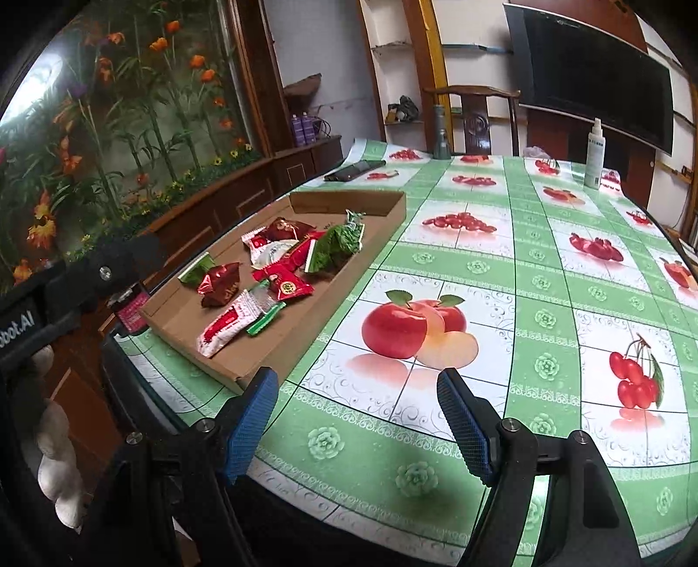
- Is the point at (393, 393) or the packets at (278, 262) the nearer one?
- the point at (393, 393)
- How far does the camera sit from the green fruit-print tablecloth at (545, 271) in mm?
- approximately 223 mm
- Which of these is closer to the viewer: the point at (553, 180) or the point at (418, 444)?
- the point at (418, 444)
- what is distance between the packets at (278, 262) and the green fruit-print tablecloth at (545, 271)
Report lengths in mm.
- approximately 282 mm
